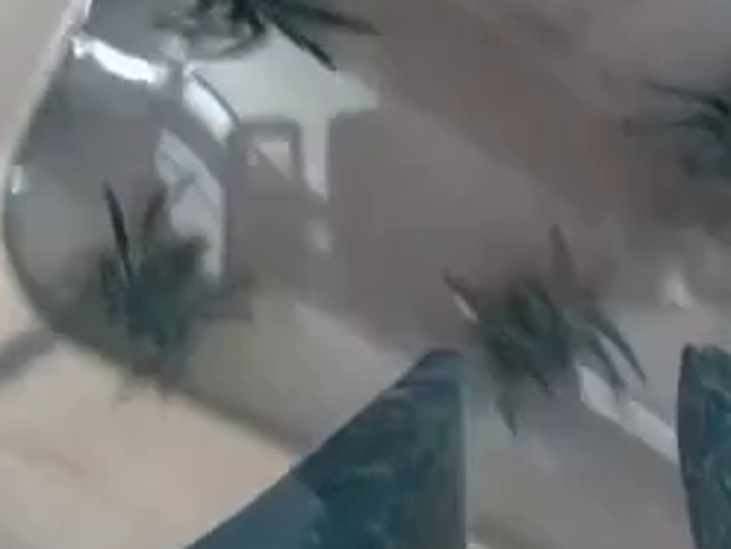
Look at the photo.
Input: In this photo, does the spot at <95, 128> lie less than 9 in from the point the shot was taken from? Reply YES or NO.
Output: YES.
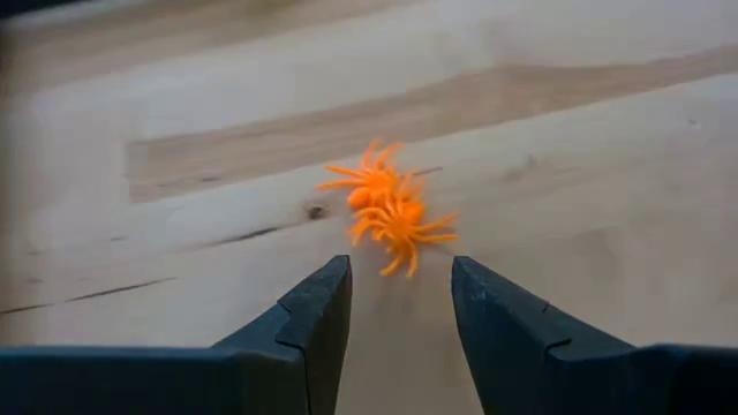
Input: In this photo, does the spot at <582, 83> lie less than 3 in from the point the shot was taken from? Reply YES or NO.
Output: NO.
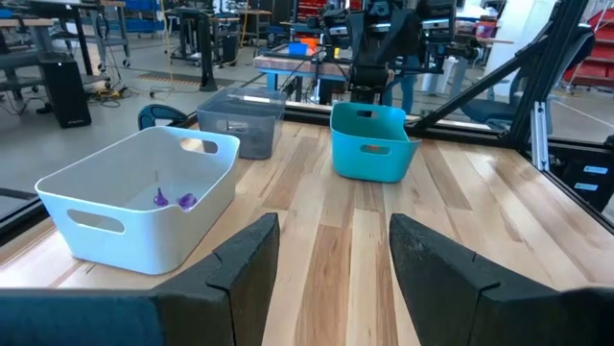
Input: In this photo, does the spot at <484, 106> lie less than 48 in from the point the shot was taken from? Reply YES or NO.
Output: NO.
